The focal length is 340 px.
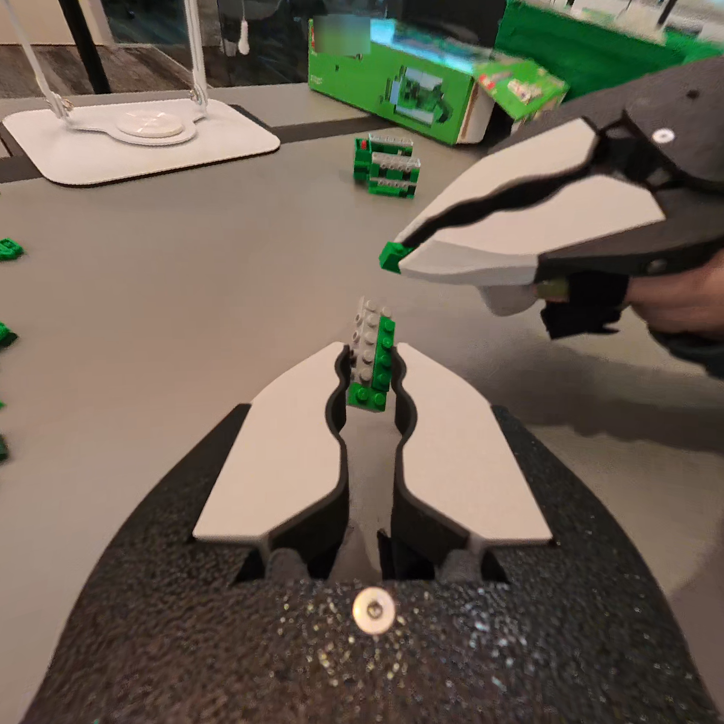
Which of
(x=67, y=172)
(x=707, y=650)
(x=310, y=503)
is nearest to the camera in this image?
(x=310, y=503)

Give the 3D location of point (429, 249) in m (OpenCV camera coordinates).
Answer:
(0.028, -0.046, 0.143)

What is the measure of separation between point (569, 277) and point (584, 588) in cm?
12.3

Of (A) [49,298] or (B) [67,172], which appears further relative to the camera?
(B) [67,172]

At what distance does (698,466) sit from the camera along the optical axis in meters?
0.200

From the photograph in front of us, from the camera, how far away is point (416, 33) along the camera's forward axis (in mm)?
542

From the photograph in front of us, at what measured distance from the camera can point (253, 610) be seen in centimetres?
4.9

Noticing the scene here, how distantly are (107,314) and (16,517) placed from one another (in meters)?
0.120

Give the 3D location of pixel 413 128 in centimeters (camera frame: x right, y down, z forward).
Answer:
(7.3, -32.6, 48.9)

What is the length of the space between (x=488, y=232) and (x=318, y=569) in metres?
0.154

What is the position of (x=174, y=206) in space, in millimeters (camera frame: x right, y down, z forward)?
(-159, -132, 301)

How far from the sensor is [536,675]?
0.138 feet

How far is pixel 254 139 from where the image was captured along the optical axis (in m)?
0.400

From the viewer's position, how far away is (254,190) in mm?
336

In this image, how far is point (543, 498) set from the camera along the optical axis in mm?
68

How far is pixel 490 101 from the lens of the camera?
447 millimetres

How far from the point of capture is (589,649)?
0.044 m

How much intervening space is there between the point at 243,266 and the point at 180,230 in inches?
2.65

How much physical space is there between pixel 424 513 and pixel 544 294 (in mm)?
127

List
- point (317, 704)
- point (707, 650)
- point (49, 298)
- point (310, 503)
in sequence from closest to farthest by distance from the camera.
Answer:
point (317, 704), point (310, 503), point (707, 650), point (49, 298)

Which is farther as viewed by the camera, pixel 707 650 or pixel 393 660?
pixel 707 650

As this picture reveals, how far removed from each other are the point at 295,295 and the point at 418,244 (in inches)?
4.65
